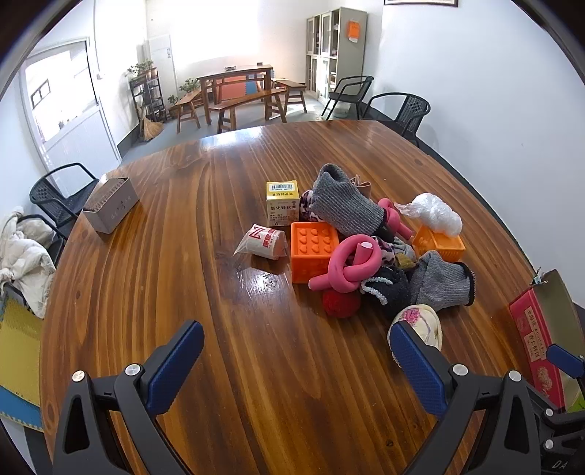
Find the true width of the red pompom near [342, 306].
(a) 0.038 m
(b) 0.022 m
a
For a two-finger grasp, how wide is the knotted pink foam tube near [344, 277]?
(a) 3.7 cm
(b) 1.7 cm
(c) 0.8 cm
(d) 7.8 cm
a
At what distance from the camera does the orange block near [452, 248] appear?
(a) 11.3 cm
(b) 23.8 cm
b
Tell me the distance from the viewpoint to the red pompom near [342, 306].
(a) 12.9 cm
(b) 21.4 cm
b
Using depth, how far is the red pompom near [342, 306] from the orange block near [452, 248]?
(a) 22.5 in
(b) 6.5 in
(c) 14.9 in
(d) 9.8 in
b
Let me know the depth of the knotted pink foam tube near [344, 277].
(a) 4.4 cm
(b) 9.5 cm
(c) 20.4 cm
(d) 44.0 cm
c
